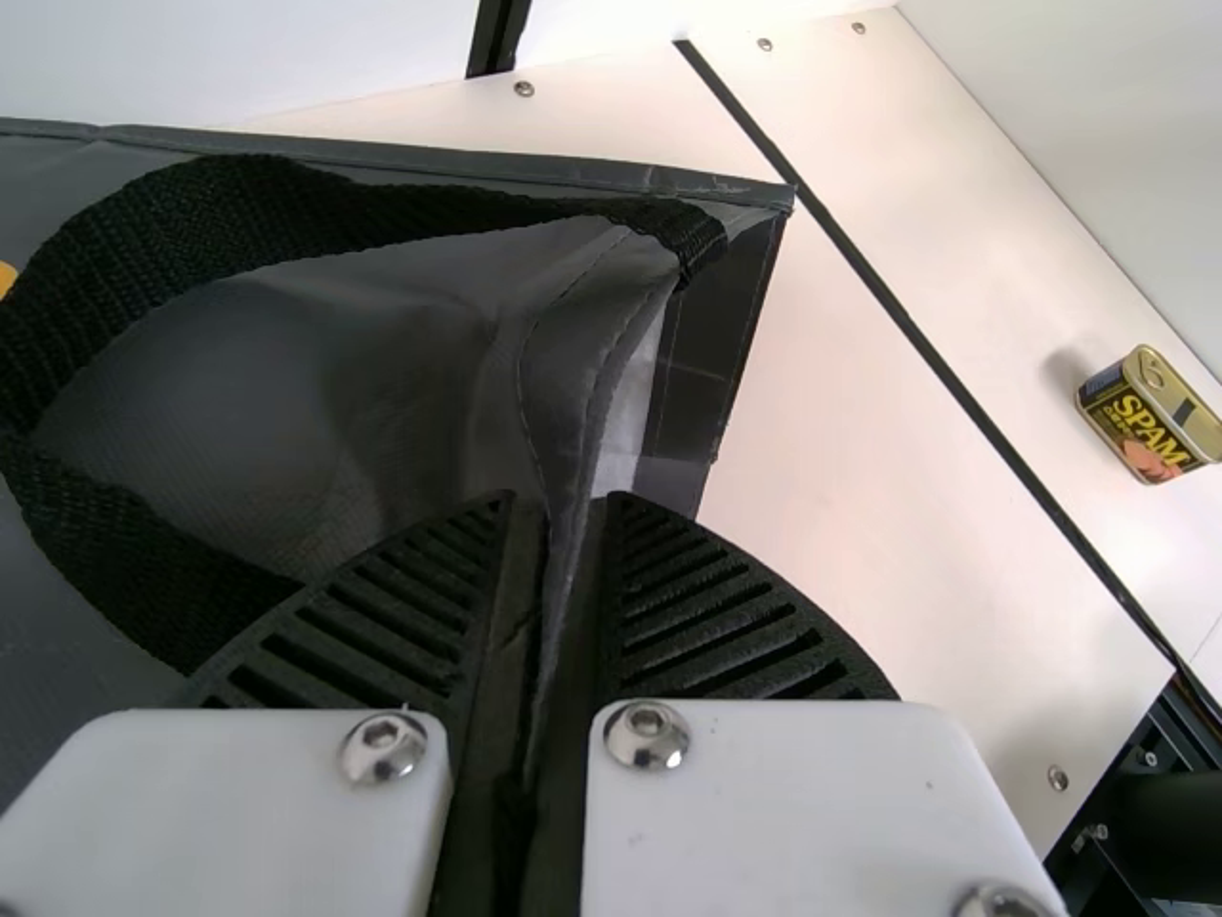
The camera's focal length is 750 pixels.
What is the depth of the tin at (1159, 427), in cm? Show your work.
Physical span: about 9.3 cm
Opposite edges: (1108, 368), (1196, 469)
Span in pixels = sqrt((1196 - 1108)^2 + (469 - 368)^2) = 134 px
Depth = focal length * physical span / span in pixels = 750 * 9.3 / 134 = 52.1 cm
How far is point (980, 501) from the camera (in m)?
0.502
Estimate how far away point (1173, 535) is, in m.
0.557
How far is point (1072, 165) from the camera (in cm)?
69.3
